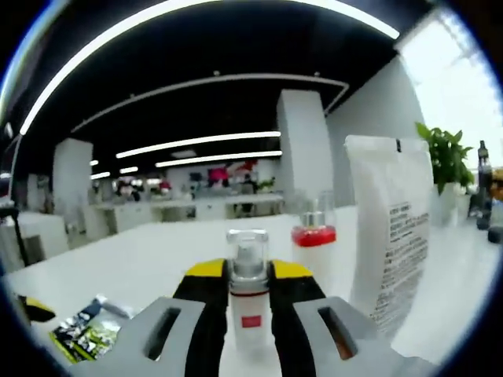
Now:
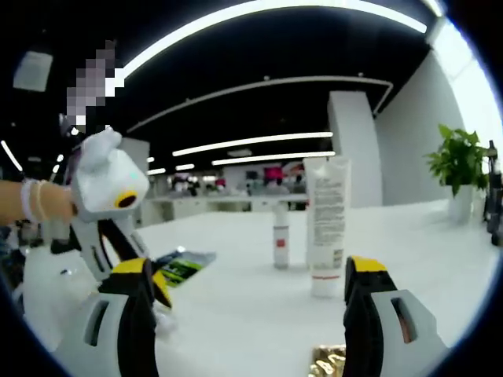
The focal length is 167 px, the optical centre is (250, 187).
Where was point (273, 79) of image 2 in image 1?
[223, 75]
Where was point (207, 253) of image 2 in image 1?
[134, 304]
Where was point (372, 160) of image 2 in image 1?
[323, 159]
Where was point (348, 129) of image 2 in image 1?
[298, 129]
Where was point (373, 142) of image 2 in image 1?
[325, 141]
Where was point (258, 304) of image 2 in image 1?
out of view
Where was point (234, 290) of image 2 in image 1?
out of view
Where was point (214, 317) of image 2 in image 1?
out of view
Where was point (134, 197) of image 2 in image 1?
moved
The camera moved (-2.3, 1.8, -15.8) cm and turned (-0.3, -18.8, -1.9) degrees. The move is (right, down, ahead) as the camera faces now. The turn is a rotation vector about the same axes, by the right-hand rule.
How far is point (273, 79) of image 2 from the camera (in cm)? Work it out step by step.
In image 1: (223, 75)
Lens distortion: too large to triangulate
Depth ≈ 227.0 cm
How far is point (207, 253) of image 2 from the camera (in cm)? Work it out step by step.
In image 1: (134, 304)
Lens distortion: too large to triangulate
Depth ≈ 37.4 cm
